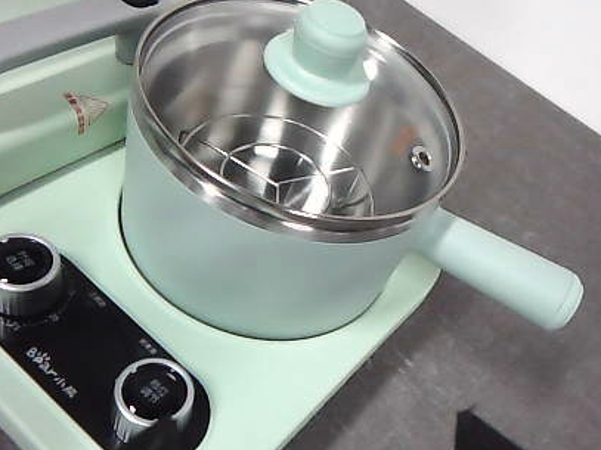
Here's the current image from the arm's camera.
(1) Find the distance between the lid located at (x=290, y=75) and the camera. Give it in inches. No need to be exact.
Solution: 11
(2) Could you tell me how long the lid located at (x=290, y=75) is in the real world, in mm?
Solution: 155
